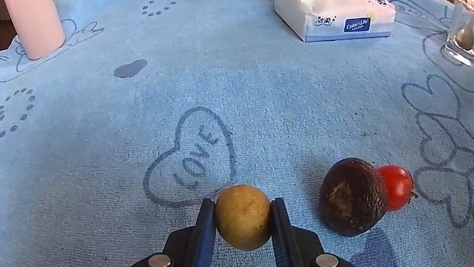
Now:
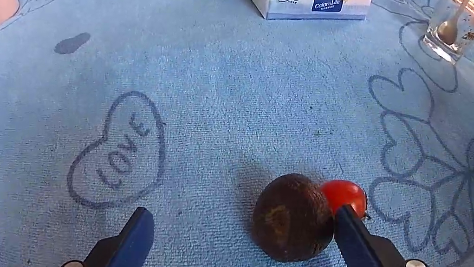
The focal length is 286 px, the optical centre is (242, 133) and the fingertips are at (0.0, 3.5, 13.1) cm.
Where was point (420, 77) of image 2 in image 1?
[445, 81]
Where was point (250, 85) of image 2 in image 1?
[302, 97]
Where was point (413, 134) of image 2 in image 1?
[445, 130]
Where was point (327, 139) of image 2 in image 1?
[373, 138]
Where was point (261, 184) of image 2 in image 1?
[322, 178]
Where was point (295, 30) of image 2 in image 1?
[332, 50]
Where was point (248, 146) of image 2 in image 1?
[307, 147]
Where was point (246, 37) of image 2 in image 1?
[292, 58]
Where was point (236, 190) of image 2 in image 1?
[302, 184]
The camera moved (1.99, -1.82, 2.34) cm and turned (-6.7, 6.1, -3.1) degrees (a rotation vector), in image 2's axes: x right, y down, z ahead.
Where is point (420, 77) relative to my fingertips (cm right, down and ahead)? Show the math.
In image 1: (445, 81)
Lens distortion: too large to triangulate
Depth ≈ 22.9 cm
Right of the camera ≈ 16.8 cm
Down from the camera ≈ -5.3 cm
Offset = (right, down, depth) − fingertips = (16.8, -5.3, 22.9) − (0.0, 3.5, 13.1) = (16.8, -8.8, 9.8) cm
Between the fingers? no
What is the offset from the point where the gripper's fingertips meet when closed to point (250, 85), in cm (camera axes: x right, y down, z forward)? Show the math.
In image 1: (302, 97)
Lens distortion: small
With the camera's turn undone = (302, 97) rotated by (6.7, -6.1, 3.1) degrees = (274, 66)
Parallax in x = 274 − 250 = 24 px
Pixels from centre = 274 − 242 = 32 px
Depth = (focal length × move right − pixels from centre × move ahead) ÷ parallax = (286 × 1.99 − 32 × 2.34) ÷ 24 = (569.14 − 74.88) ÷ 24 = 494.26 ÷ 24 = 20.6 cm
Right of the camera = (x − centre x) × depth ÷ focal length = (250 − 242) × 20.6 ÷ 286 = 0.6 cm
Down from the camera = (y − centre y) × depth ÷ focal length = (85 − 133) × 20.6 ÷ 286 = -3.5 cm
Offset = (right, down, depth) − fingertips = (0.6, -3.5, 20.6) − (0.0, 3.5, 13.1) = (0.6, -7.0, 7.5) cm
Between the fingers? no
